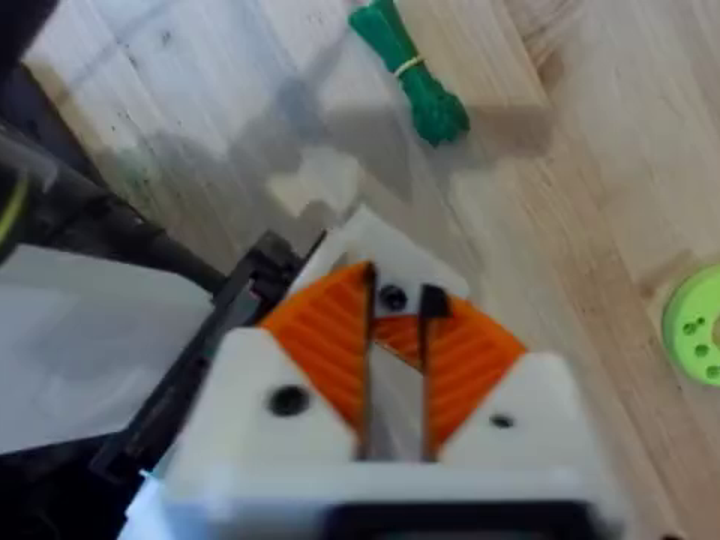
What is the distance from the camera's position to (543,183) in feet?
1.213

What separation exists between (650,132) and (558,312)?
138mm

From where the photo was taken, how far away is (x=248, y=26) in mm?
353

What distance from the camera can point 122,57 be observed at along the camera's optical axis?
0.361 meters

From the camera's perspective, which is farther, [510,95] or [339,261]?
[510,95]

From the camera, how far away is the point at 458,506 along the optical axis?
0.331 ft

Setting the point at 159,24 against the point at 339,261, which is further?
the point at 159,24

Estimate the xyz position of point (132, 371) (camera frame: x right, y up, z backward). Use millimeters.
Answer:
(-72, -32, -180)

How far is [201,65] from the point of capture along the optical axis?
1.182ft

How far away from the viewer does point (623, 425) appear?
41.0cm

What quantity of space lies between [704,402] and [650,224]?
0.148m

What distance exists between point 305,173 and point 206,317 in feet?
0.661

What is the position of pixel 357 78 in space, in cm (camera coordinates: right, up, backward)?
(-0.1, 12.5, -35.8)

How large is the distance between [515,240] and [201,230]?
0.218 meters

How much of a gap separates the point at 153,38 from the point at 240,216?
12.6 centimetres

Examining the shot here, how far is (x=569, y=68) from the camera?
0.351 meters

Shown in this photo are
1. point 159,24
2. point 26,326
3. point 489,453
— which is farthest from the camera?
point 159,24

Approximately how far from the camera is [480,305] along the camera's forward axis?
1.286 ft

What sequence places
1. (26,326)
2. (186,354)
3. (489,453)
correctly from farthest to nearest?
(186,354) > (26,326) > (489,453)

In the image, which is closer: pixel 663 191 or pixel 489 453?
pixel 489 453

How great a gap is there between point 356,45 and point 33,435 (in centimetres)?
28.6

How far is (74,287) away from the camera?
14.8 cm

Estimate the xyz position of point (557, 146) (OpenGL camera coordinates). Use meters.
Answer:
(0.133, 0.084, -0.363)
